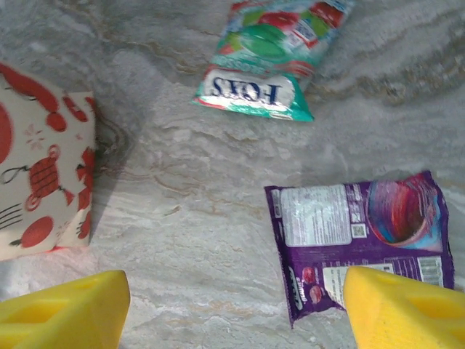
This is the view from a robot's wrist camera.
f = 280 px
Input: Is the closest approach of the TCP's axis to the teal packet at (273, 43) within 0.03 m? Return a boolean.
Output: False
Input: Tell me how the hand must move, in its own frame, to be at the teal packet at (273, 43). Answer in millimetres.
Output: 39 mm to the right; 70 mm up; 236 mm forward.
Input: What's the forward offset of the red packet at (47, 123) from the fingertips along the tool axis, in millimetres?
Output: 191 mm.
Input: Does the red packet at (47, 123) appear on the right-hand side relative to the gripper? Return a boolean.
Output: False
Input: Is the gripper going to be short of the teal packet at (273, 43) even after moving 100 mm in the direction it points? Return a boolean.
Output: True
